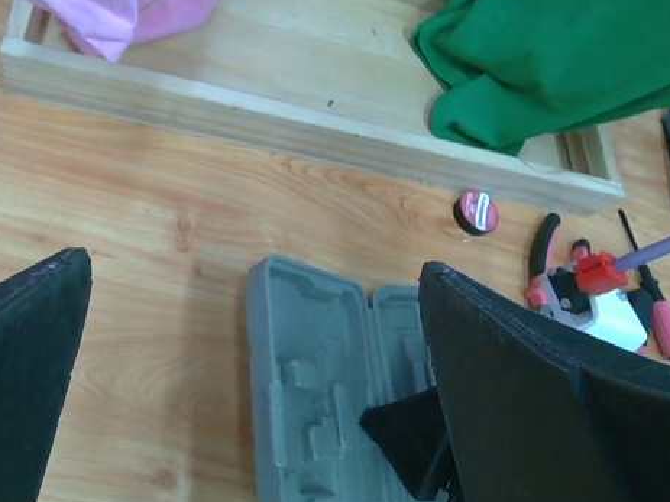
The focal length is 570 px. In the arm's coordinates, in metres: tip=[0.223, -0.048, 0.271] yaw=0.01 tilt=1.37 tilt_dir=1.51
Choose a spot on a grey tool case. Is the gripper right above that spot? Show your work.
Grey tool case: at (330, 355)
Where the gripper would land: (123, 404)
Offset right in the picture ~ 0.138 m
Offset up in the picture ~ 0.040 m
Picture right, in the arm's axes = (cos(yaw), sin(yaw)) = (cos(0.01), sin(0.01)) = (1.000, 0.010)
Picture up, in the arm's axes = (-sin(yaw), cos(yaw)) = (-0.010, 1.000)
Move = offset right * picture right + offset up * picture up = 0.138 * (1.000, 0.010) + 0.040 * (-0.010, 1.000) = (0.138, 0.041) m
New position = tip + move = (0.223, -0.048) + (0.138, 0.041) = (0.361, -0.007) m
Length of the move = sqrt(0.138**2 + 0.041**2) = 0.144 m
Lined up (within 0.02 m)? 0.144 >= 0.02, so no
